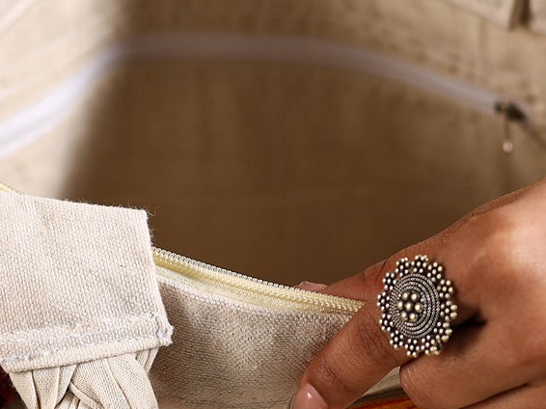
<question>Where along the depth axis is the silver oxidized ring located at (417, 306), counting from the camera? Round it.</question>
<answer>Depth: 55 cm.</answer>
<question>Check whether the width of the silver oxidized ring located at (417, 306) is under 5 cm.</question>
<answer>Yes</answer>
